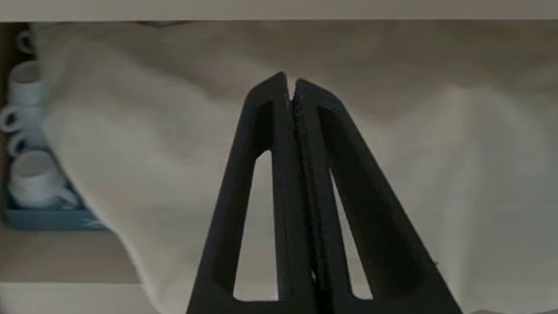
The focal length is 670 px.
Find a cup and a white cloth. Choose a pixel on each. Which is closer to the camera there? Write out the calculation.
Cup: at (36, 182), depth: about 83.9 cm
White cloth: at (480, 101), depth: about 74.3 cm
Compare the depths: 74.3 < 83.9
Answer: white cloth
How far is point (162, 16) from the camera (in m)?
0.547
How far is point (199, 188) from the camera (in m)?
0.801
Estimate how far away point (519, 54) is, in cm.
79.2
